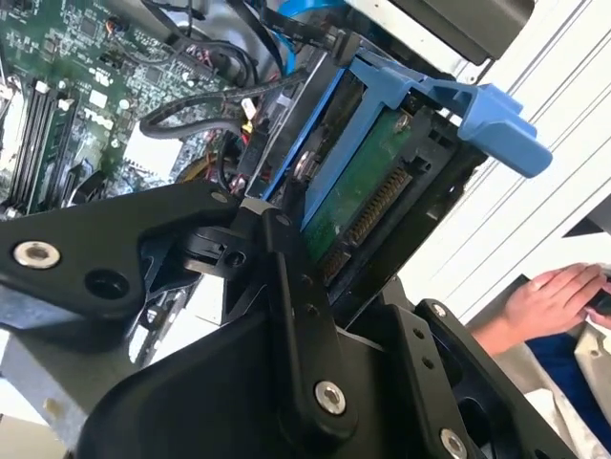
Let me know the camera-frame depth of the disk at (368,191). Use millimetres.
110 millimetres.
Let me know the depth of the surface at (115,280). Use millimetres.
70 millimetres.
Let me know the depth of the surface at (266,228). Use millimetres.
107 millimetres.
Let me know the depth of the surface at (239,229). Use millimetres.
109 millimetres.
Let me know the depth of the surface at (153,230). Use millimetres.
85 millimetres.
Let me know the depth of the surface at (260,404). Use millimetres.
66 millimetres.
